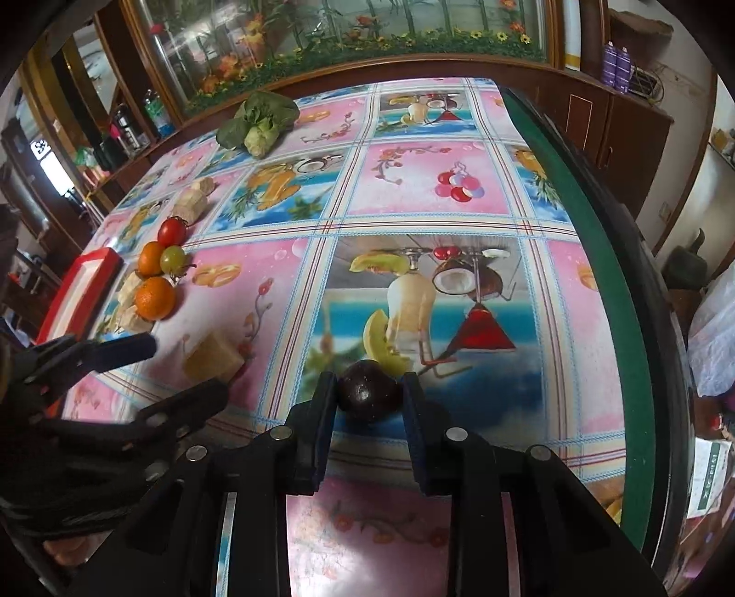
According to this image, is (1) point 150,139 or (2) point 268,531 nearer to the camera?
(2) point 268,531

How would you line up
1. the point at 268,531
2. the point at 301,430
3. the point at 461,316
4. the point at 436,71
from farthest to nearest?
1. the point at 436,71
2. the point at 461,316
3. the point at 301,430
4. the point at 268,531

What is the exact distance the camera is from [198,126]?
1.011 meters

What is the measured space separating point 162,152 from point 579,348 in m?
1.711

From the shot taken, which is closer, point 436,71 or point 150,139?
point 436,71

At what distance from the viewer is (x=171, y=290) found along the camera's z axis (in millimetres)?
181

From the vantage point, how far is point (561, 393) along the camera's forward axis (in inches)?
4.19

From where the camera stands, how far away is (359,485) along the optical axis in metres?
0.106

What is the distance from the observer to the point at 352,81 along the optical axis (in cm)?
84.4

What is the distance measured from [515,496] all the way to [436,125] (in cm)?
34.7

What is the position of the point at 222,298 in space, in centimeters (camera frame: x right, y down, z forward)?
(-10.2, -0.6, 18.4)

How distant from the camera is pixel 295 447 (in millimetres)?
72

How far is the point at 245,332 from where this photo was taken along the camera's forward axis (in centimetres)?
16.3

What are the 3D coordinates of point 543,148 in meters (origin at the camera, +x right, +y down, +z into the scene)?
(0.188, -0.168, 0.220)

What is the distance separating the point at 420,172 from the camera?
0.720 ft

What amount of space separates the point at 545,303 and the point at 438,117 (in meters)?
0.276

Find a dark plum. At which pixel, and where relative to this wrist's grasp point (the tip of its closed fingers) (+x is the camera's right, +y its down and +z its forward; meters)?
(368, 396), offset (0.000, -0.002, -0.024)

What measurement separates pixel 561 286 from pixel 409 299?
9.2cm
